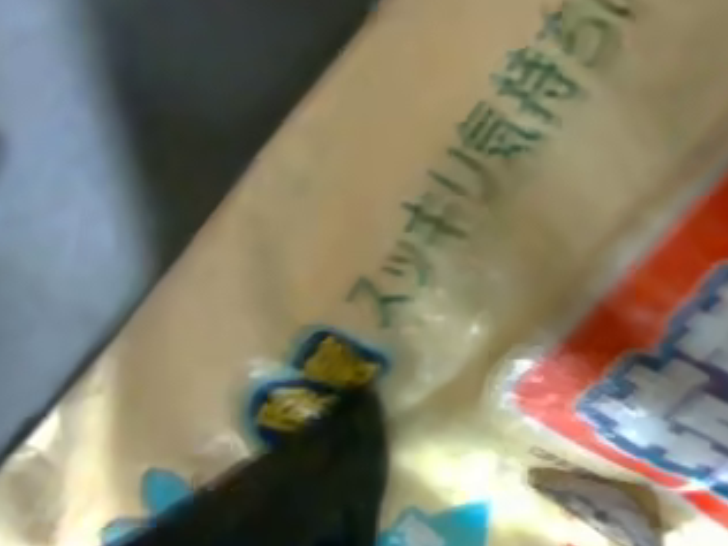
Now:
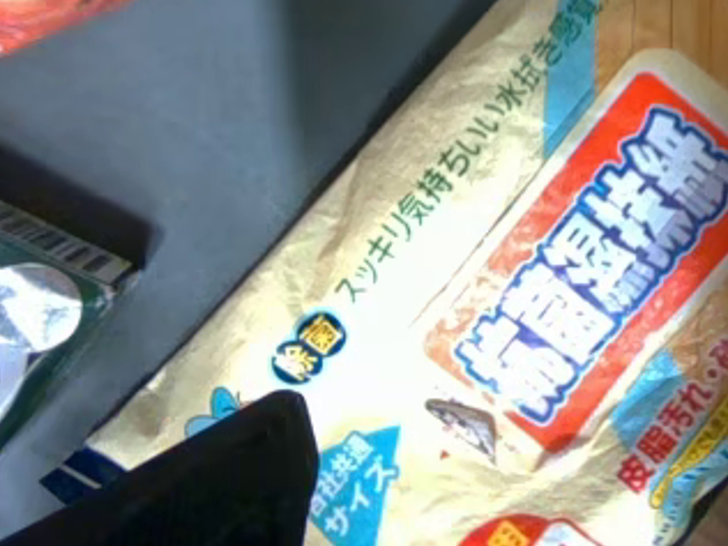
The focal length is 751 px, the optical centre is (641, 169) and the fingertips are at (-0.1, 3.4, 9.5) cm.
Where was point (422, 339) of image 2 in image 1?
[519, 386]
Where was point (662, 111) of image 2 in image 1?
out of view
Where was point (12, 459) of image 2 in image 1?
out of view
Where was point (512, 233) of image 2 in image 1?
[705, 200]
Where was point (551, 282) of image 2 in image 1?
out of view
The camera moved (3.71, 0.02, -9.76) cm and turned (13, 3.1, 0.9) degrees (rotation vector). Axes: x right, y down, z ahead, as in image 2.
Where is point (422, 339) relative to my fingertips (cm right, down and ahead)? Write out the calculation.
In image 1: (519, 386)
Lens distortion: small
Corrected for the turn = (519, 386) rotated by (-13, -3.1, -0.9) degrees = (467, 594)
Shift in y = 594 − 339 = 255 px
Pixels from centre = 594 − 169 = 425 px
Depth = (focal length × move down − pixels from centre × move ahead) / shift = (751 × 0.02 − 425 × (-9.76)) / 255 = (15.02 − (-4148)) / 255 = 4163.02 / 255 = 16.3 cm
Right of the camera = (x − centre x) × depth / focal length = (422 − 641) × 16.3 / 751 = -4.8 cm
Down from the camera = (y − centre y) × depth / focal length = (339 − 169) × 16.3 / 751 = 3.7 cm
Offset = (right, down, depth) − fingertips = (-4.8, 3.7, 16.3) − (-0.1, 3.4, 9.5) = (-4.7, 0.3, 6.8) cm
If I closed now, would that point be between the fingertips? no
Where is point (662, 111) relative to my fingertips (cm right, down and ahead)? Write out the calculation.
In image 1: out of view, so can't triangulate
Estimated depth ≈ 17.3 cm
Right of the camera = (x − centre x) × depth / focal length = (662 − 641) × 17.3 / 751 = 0.5 cm
Down from the camera = (y − centre y) × depth / focal length = (111 − 169) × 17.3 / 751 = -1.3 cm
Offset = (right, down, depth) − fingertips = (0.5, -1.3, 17.3) − (-0.1, 3.4, 9.5) = (0.6, -4.7, 7.8) cm
If I closed now, would that point be between the fingertips? no
